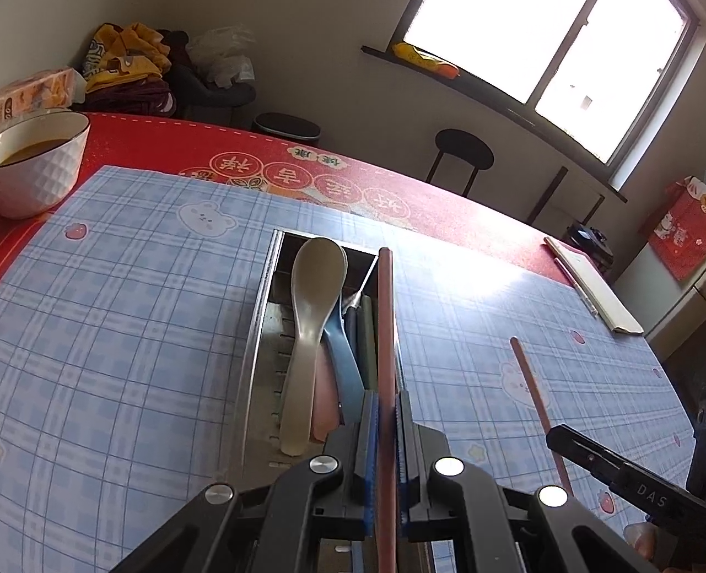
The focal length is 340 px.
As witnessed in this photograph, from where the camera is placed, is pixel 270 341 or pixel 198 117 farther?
pixel 198 117

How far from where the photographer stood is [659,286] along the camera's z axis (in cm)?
129.5

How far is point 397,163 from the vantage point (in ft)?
4.240

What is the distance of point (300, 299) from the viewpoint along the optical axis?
0.742ft

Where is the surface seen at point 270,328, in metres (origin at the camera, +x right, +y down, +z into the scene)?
(-0.061, 0.030, 0.244)

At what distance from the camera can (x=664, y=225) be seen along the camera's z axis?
1.298 metres

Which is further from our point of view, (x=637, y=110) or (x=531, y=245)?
(x=637, y=110)

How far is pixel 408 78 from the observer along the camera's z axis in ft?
3.515

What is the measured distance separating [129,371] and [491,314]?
0.352m

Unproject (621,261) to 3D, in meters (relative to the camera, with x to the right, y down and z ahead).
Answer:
(1.703, -0.199, 1.666)

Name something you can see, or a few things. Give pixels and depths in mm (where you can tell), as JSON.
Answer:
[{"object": "pink chopstick", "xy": [384, 321], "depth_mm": 146}, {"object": "black stool", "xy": [464, 150], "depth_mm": 1189}, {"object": "pen", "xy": [577, 286], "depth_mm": 527}, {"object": "steel tray", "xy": [258, 343]}, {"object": "beige spoon", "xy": [310, 299], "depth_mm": 228}, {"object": "blue spoon", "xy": [346, 365], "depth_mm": 210}]

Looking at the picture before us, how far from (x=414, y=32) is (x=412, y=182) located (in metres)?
0.963

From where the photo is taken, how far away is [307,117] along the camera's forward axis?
1.143m

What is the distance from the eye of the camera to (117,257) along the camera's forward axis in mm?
238

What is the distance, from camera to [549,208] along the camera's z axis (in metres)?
1.460

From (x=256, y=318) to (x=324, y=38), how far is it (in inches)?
46.07

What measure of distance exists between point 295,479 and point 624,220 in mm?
2172

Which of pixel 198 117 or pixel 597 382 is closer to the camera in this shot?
pixel 597 382
